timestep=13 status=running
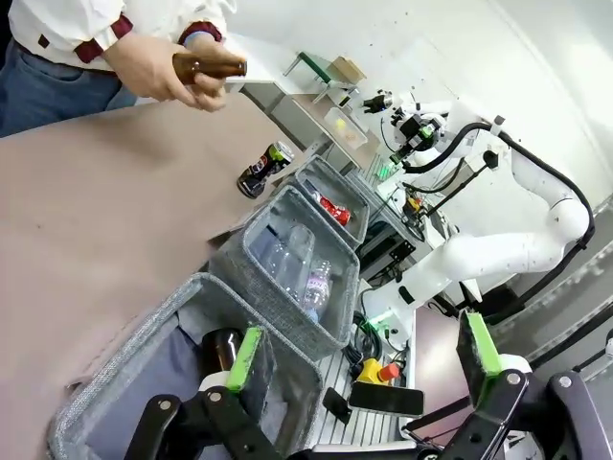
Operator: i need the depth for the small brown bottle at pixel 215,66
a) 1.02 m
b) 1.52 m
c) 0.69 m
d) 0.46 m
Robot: d
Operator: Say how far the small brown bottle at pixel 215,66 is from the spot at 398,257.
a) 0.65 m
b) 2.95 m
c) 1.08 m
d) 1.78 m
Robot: d
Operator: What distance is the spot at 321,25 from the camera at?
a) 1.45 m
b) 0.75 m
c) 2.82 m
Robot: c
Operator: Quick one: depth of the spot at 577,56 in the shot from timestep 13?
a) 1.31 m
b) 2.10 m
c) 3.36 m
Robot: b
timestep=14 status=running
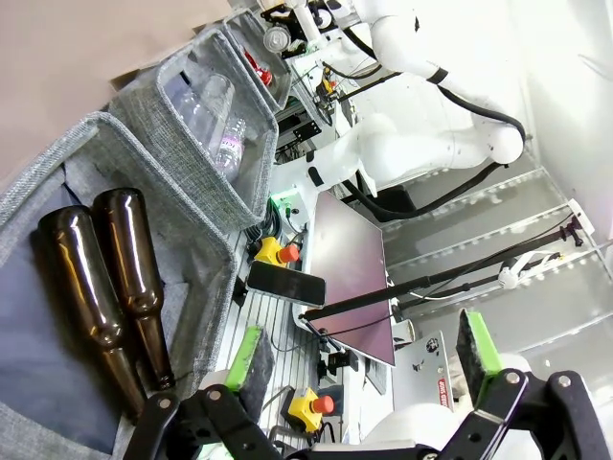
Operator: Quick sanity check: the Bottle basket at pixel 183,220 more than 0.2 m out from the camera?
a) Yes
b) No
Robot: a
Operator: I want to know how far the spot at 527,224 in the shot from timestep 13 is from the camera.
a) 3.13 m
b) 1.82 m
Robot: a
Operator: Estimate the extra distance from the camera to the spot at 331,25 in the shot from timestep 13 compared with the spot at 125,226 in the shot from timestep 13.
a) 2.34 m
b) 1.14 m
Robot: a
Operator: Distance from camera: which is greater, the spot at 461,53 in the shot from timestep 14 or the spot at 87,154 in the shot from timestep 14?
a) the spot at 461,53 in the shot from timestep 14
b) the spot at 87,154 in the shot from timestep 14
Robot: a
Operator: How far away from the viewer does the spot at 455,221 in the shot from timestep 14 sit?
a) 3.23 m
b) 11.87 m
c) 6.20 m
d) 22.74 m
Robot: a
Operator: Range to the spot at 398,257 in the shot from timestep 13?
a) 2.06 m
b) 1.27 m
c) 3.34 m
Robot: a
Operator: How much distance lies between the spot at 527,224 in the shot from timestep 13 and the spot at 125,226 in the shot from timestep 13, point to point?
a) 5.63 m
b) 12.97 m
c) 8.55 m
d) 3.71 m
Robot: d
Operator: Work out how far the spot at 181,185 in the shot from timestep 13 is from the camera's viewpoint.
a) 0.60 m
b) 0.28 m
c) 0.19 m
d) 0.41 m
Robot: a
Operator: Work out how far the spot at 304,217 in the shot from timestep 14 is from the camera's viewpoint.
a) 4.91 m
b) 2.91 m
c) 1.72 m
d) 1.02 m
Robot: d
